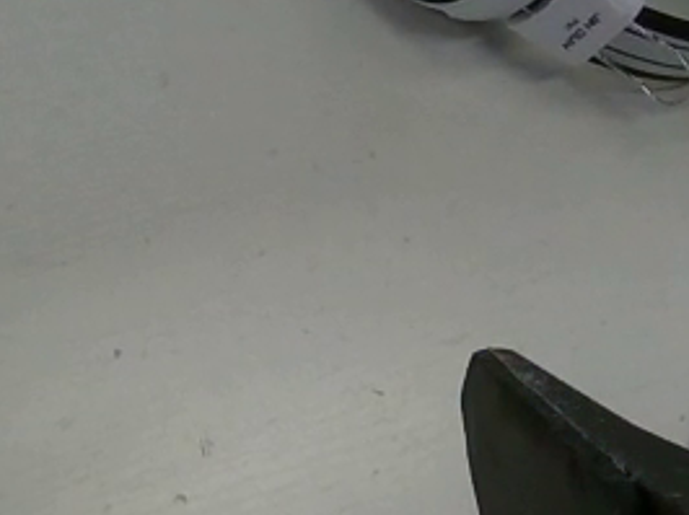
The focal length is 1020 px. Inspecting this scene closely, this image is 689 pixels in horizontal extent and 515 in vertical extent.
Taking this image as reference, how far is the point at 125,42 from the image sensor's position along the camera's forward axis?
1.337 ft

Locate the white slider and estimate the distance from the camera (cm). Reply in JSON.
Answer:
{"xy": [589, 14], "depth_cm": 41.0}

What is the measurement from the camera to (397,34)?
443mm

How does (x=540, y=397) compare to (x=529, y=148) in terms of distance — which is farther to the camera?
(x=529, y=148)

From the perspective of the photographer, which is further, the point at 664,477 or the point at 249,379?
the point at 249,379

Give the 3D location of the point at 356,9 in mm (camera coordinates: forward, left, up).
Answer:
(443, -4, 107)

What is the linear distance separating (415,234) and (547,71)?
10.7 cm

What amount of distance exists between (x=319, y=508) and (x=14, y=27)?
224 millimetres

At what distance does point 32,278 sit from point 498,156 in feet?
0.639

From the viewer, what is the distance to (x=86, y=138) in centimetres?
38.5

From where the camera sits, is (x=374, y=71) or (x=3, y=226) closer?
(x=3, y=226)

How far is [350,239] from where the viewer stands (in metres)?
0.394

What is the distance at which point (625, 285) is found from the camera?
0.416 m

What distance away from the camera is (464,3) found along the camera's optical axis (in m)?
0.412

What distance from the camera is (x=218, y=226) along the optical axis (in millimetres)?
383

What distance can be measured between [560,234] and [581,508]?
1.051 feet

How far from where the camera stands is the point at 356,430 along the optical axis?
36.2 cm

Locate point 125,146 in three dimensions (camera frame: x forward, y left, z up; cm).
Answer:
(38.7, 8.5, 4.3)
